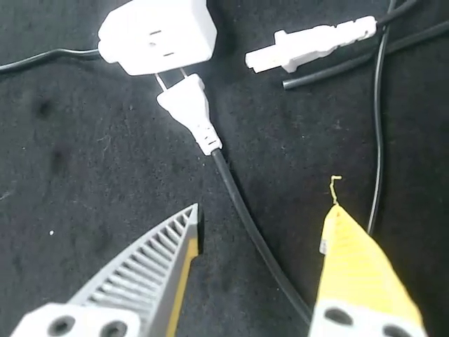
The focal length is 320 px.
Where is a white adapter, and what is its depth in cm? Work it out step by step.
Location: (153, 36)
Endpoints: (99, 37), (215, 37)
Apparent span = 215 - 99 = 116 px
Physical span ~ 5.8 cm
Depth = focal length * physical span / apparent span = 320 * 5.8 / 116 = 16.0 cm
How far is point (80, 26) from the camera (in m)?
0.206
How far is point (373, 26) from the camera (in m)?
0.138
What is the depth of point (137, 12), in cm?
15.0
